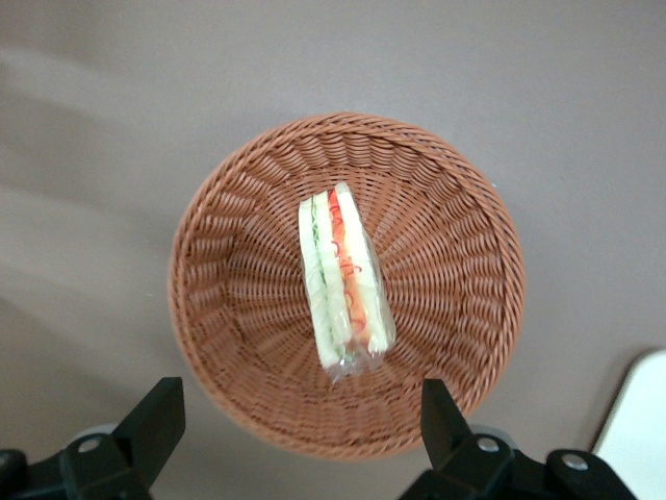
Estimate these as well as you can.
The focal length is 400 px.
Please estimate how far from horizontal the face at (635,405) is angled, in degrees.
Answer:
5 degrees
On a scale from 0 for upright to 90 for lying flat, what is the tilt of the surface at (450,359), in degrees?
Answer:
33 degrees
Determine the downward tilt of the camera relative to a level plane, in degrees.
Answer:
82 degrees
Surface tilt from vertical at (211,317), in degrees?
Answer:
31 degrees
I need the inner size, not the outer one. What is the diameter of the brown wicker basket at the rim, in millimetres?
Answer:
275 millimetres
